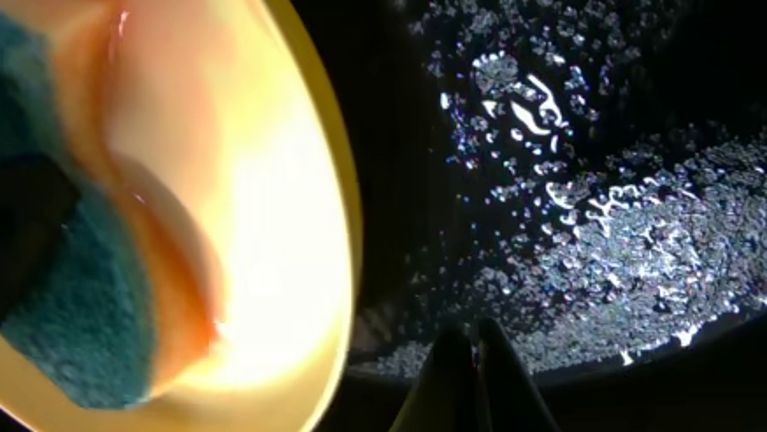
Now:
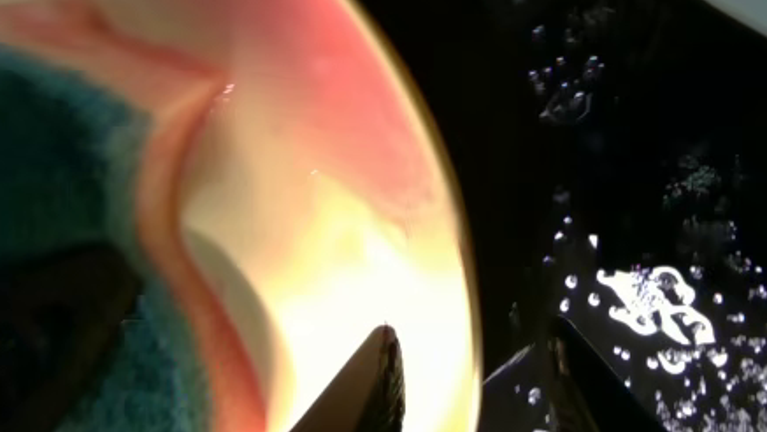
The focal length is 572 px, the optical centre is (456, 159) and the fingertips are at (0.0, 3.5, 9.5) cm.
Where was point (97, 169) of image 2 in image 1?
[10, 88]
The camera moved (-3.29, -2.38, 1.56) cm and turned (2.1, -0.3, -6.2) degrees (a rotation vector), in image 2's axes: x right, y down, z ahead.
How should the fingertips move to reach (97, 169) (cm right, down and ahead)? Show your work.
Match in image 1: (10, 88)
Lens distortion: small
Without the rotation = (10, 88) rotated by (-2.1, 0.3, 6.2) degrees = (26, 62)
Shift in y = 62 - 169 = -107 px
Pixels from centre = 62 - 159 = -97 px
Depth = (focal length * move down - pixels from centre * move ahead) / shift = (572 * (-2.38) - (-97) * 1.56) / (-107) = (-1361.36 - (-151.32)) / (-107) = -1210.04 / (-107) = 11.3 cm
Right of the camera = (x - centre x) * depth / focal length = (97 - 456) * 11.3 / 572 = -7.1 cm
Down from the camera = (y - centre y) * depth / focal length = (169 - 159) * 11.3 / 572 = 0.2 cm
From the fingertips = (right, down, depth) - fingertips = (-7.1, 0.2, 11.3) - (0.0, 3.5, 9.5) = (-7.1, -3.3, 1.8) cm
Between the fingers? no
